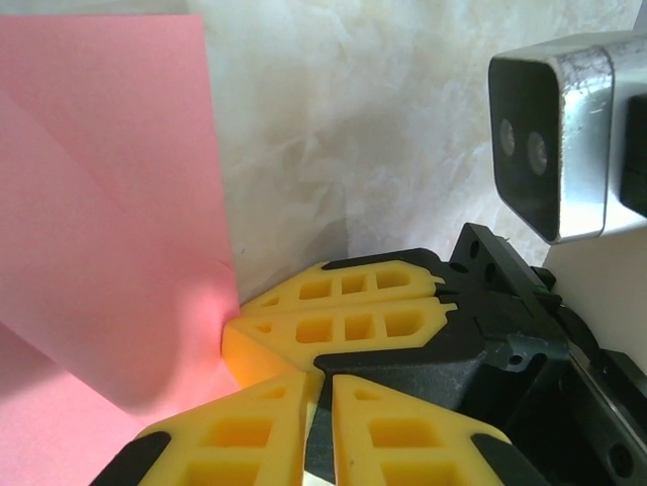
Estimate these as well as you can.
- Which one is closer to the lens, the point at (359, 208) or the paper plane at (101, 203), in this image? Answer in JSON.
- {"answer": "paper plane at (101, 203)"}
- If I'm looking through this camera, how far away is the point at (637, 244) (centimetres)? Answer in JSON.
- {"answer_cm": 8.8}
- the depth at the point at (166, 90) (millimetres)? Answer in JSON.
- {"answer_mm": 82}
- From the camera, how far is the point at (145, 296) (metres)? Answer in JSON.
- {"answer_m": 0.095}
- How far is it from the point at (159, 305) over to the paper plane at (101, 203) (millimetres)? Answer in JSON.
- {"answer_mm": 30}
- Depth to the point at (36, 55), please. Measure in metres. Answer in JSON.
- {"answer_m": 0.066}
